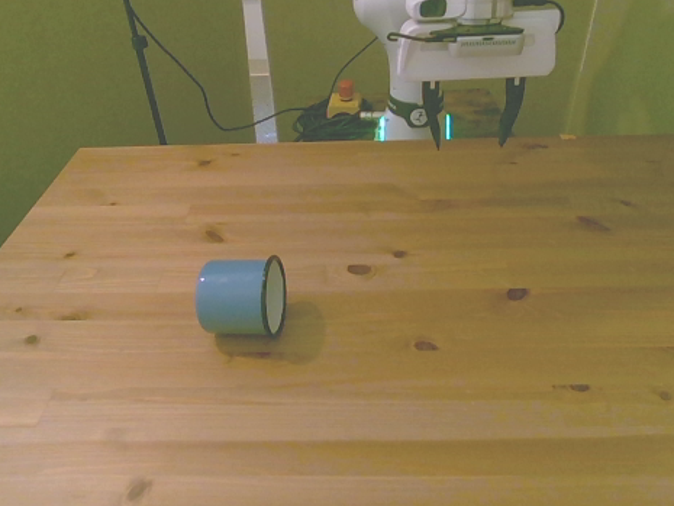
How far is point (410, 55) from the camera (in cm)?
70.9
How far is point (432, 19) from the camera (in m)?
0.676
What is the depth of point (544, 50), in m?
0.702
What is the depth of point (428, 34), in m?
0.694
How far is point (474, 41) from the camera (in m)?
0.702
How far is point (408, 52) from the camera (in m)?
0.706
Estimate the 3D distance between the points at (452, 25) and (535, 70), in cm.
12.3
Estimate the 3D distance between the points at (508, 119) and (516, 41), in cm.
10.3
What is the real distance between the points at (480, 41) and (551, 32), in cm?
8.4
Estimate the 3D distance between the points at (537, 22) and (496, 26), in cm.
5.0
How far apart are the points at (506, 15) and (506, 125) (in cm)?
14.9
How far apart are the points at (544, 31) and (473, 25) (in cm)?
9.0
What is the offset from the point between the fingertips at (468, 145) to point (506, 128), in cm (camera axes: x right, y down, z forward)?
4.4, -2.1, -2.4
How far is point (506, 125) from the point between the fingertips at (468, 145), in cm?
5.6
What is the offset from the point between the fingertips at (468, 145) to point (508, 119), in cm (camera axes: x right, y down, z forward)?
4.4, -3.2, -2.9
